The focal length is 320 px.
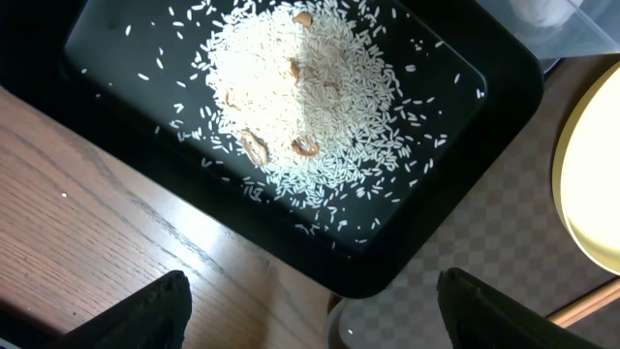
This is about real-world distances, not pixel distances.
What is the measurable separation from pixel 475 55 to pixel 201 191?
7.94 inches

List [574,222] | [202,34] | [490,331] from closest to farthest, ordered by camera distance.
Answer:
[490,331], [202,34], [574,222]

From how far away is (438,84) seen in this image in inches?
8.48

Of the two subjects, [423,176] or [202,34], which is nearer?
[202,34]

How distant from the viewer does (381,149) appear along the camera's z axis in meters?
0.23

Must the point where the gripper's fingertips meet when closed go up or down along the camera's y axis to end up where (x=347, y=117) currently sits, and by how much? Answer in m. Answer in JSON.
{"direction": "up", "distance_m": 0.073}

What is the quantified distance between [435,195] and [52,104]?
24.8 cm

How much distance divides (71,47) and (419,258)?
0.29 m

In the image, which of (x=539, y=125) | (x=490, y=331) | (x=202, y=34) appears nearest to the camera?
(x=490, y=331)

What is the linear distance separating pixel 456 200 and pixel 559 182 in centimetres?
9.1

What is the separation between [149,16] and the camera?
197 mm

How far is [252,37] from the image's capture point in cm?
20.1

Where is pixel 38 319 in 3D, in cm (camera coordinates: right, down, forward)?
(-22.1, 11.6, 25.1)

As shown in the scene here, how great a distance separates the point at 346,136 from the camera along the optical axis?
220 millimetres

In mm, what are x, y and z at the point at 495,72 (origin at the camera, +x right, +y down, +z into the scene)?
(120, -68, 205)

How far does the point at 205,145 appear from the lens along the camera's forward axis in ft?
0.72

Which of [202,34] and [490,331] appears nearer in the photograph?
[490,331]

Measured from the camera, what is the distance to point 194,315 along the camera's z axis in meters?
0.26

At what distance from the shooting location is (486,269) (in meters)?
0.25

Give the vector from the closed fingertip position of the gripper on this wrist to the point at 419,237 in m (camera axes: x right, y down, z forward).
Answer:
(0.074, 0.009, 0.118)

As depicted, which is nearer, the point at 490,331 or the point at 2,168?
the point at 490,331

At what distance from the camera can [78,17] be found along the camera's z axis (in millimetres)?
195

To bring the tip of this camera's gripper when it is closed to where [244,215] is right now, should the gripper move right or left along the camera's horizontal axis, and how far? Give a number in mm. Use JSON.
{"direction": "left", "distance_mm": 46}

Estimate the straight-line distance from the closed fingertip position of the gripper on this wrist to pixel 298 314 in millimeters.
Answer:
185

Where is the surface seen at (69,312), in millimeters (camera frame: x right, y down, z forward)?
(-196, 111, 250)

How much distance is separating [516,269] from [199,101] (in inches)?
10.96

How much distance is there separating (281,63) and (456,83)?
0.12 meters
